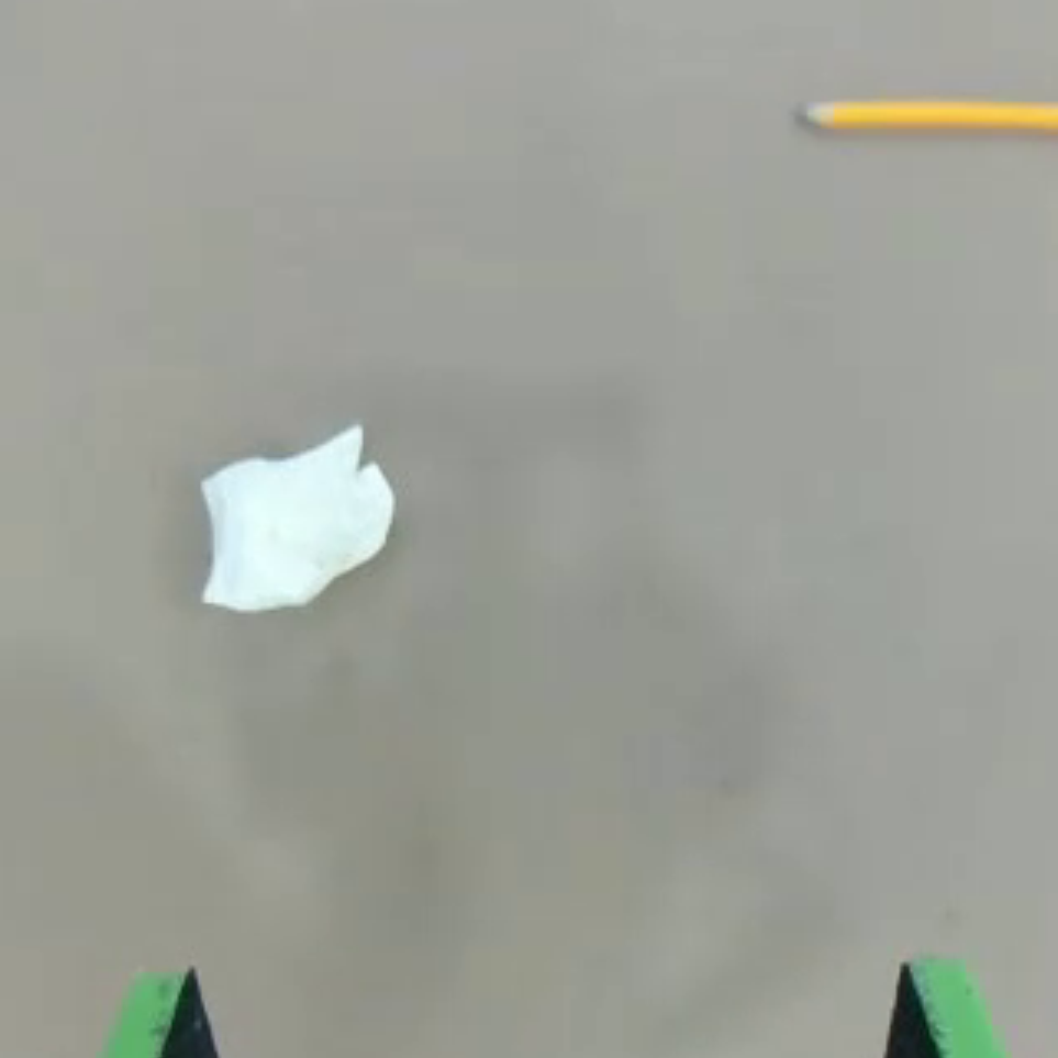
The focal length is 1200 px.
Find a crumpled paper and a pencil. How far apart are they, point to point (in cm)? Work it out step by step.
Crumpled paper: pixel (294, 525), depth ≈ 32.2 cm
Pencil: pixel (1026, 120), depth ≈ 35.9 cm
Gap across the image ≈ 27.2 cm
Depth gap = 35.9 - 32.2 = 3.7 cm
Total distance = √(gap across the image² + depth gap²) = √(27.2² + 3.7²) = 27.5 cm
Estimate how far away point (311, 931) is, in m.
0.360
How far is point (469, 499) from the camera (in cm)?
35.4
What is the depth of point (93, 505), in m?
0.342
